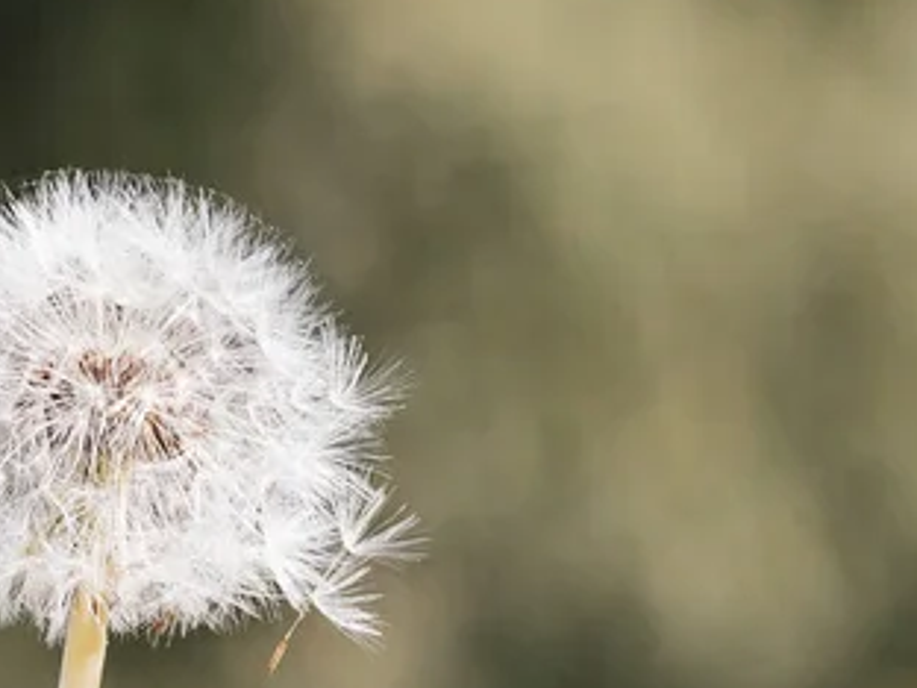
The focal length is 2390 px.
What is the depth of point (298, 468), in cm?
18.2
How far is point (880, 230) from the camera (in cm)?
20.9
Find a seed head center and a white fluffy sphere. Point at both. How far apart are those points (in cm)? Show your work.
Seed head center: pixel (107, 410), depth: about 17.5 cm
White fluffy sphere: pixel (119, 416), depth: about 17.6 cm
Gap in the image plane: about 0.1 cm
Depth gap = 17.6 - 17.5 = 0.1 cm
Straight-line distance = sqrt(gap in the image plane^2 + depth gap^2) = sqrt(0.1^2 + 0.1^2) = 0.1 cm
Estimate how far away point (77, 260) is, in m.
0.182
